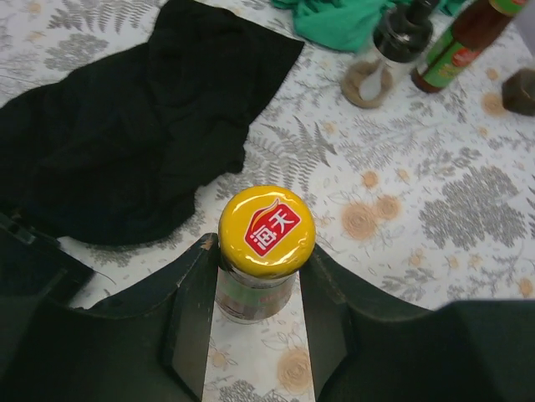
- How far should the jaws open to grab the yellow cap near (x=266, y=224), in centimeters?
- 3.1 centimeters
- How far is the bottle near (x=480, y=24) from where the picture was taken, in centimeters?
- 34.5 centimeters
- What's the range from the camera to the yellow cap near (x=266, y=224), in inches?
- 4.2 inches
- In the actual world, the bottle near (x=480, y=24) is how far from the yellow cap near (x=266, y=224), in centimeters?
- 38.7 centimeters
